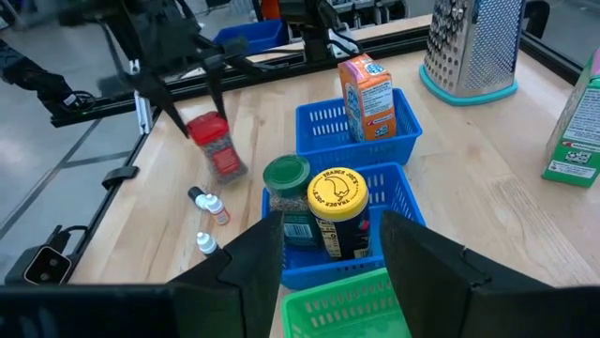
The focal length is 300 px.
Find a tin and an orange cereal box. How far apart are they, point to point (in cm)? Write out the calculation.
Tin: at (216, 145), depth ≈ 39.4 cm
Orange cereal box: at (368, 94), depth ≈ 33.8 cm
Difference across the image ≈ 19.4 cm
Depth difference = 39.4 - 33.8 = 5.6 cm
Distance = sqrt(difference across the image^2 + depth difference^2) = sqrt(19.4^2 + 5.6^2) = 20.2 cm
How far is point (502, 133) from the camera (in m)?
0.404
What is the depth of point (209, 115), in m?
0.402
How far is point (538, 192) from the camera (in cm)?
32.9
